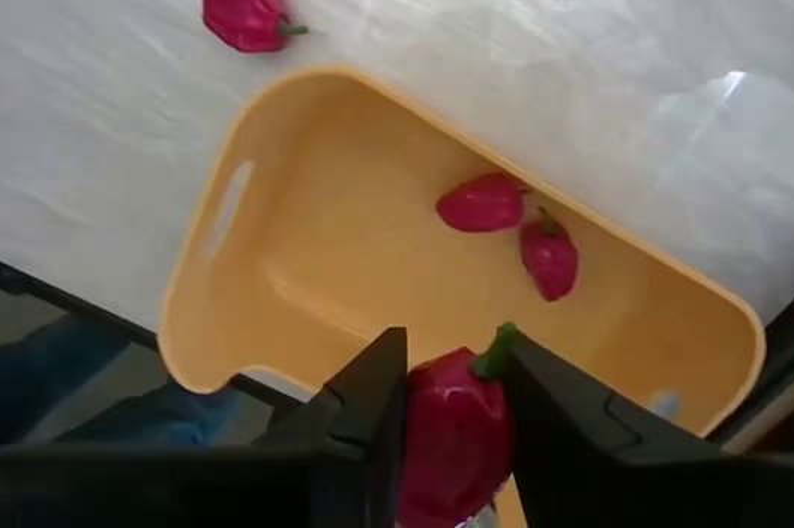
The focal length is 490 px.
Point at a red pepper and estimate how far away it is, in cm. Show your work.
Pixel: (245, 11)
Opposite edges: (204, 20), (290, 20)
Span in the image = 290 - 204 = 86 px
Physical span: about 3.5 cm
Distance = focal length * physical span / span in the image = 490 * 3.5 / 86 = 19.9 cm
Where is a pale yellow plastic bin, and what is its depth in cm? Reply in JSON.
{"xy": [324, 258], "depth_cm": 26.0}
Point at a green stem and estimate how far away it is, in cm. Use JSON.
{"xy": [488, 365], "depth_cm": 9.8}
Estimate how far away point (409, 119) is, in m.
0.22
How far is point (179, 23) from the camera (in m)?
0.22
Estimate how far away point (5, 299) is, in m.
0.29
